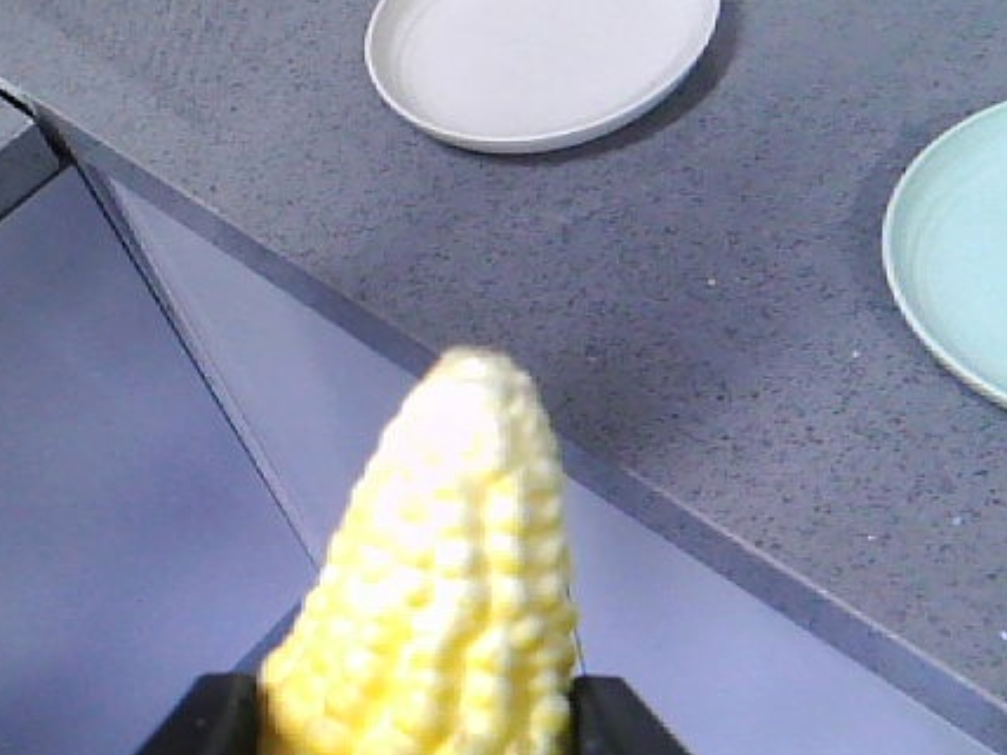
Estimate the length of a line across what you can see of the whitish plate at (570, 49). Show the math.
Physical size ≈ 19.3 cm
Edge pixels: (365, 49), (707, 49)
Apparent size = 707 - 365 = 342 px
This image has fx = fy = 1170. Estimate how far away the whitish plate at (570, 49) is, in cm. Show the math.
Depth = focal length * physical size / apparent size = 1170 * 19.3 / 342 = 66.0 cm
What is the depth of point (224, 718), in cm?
10.3
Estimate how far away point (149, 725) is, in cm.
125.3
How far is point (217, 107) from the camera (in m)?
0.700
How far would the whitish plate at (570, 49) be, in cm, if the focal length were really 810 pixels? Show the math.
Depth = focal length * physical size / apparent size = 810 * 19.3 / 342 = 45.7 cm
